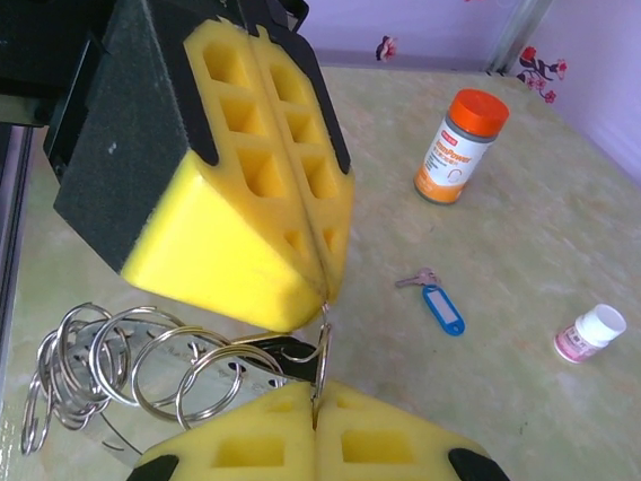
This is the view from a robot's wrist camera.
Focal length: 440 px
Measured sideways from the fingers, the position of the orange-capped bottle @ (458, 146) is 14.3 cm right.
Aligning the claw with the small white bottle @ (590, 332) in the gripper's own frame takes 22.1 cm right and 14.1 cm down.
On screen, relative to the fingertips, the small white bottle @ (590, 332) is higher.
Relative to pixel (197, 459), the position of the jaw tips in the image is higher.
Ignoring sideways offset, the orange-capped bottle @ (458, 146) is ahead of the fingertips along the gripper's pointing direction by 33.8 cm.
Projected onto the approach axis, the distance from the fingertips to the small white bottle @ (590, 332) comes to 20.6 cm.
